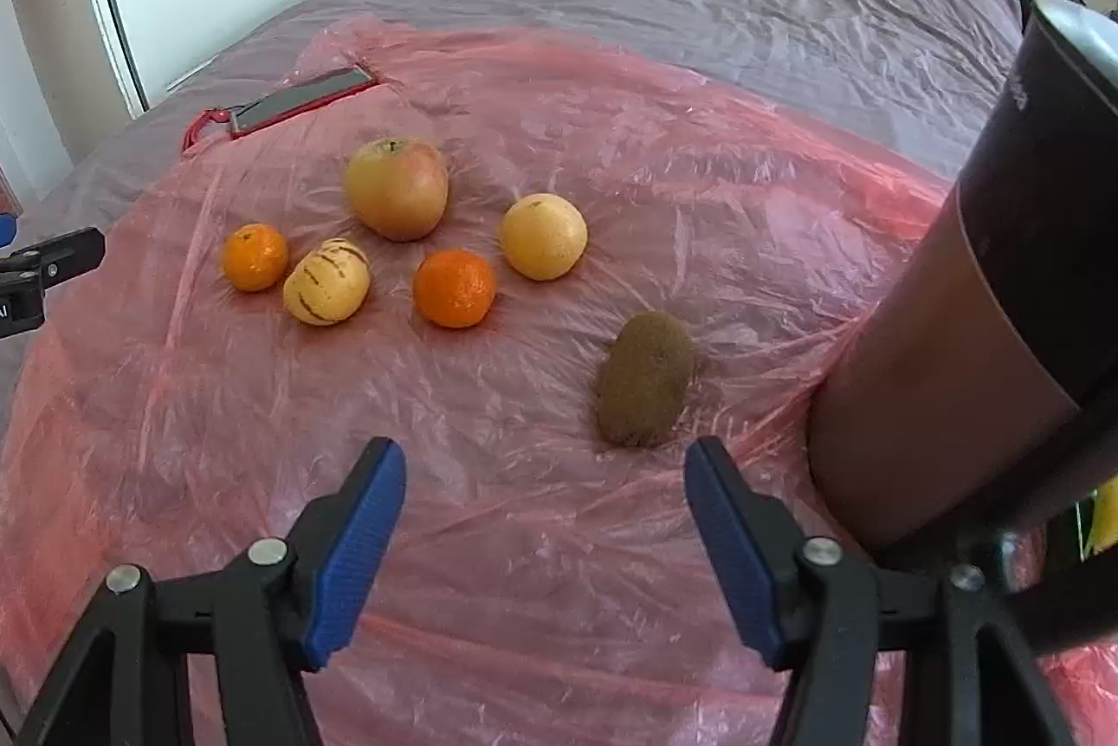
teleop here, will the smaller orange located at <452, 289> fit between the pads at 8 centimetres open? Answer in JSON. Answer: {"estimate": true}
